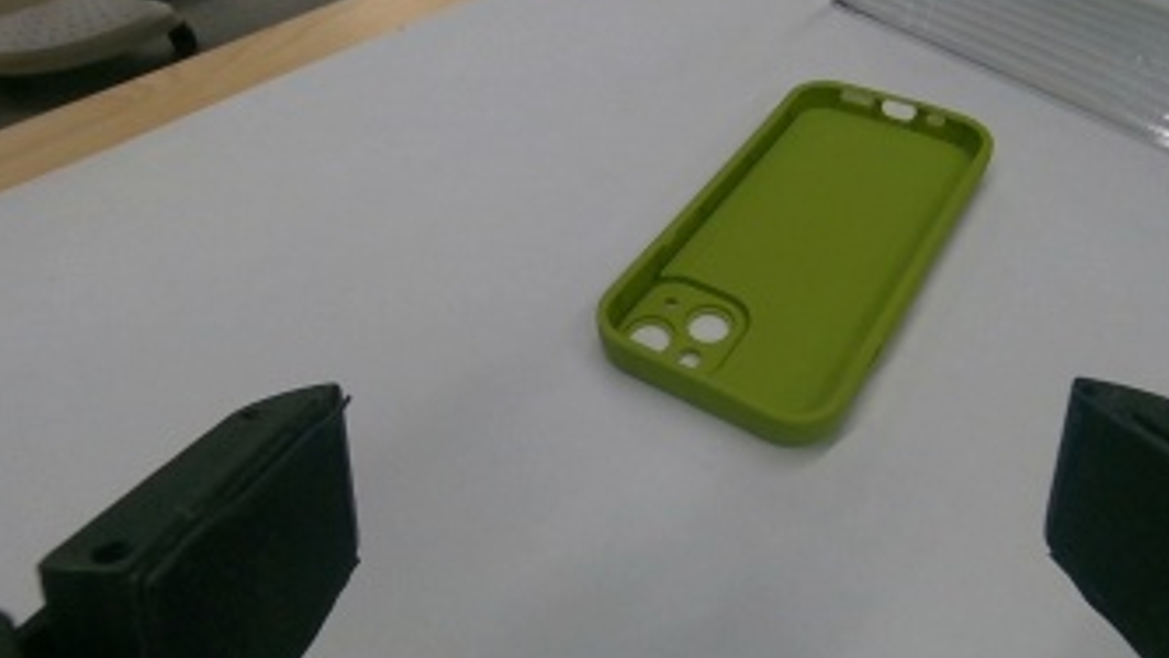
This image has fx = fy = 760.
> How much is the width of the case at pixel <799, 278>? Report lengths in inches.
Best guess: 3.1 inches.
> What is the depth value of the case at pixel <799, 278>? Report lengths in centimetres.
24.0 centimetres or so.
